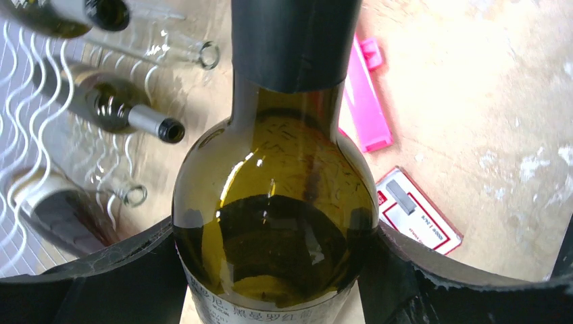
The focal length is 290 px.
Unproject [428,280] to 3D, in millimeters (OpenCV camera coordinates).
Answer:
(30, 25, 63)

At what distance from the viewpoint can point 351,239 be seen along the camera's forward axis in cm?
8.9

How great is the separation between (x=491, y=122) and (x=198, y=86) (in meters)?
0.310

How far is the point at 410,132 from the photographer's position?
23.5cm

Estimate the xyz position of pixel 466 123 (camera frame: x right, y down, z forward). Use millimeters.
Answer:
(131, -31, 215)

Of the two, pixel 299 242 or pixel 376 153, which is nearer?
pixel 299 242

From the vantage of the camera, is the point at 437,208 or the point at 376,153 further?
the point at 376,153

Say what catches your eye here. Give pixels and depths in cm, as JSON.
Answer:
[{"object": "wine bottle", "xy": [273, 222], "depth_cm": 8.1}]

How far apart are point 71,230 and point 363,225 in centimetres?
42.4

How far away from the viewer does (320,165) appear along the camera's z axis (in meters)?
0.081

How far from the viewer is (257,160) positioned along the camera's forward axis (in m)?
0.079

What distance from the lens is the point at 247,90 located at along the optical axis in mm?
70

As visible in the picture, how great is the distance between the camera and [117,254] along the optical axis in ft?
0.277

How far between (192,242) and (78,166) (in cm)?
46.8

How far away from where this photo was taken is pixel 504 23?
207 mm

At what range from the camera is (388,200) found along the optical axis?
0.738 feet

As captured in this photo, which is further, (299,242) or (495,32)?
(495,32)

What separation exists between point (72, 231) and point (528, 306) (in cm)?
46.5
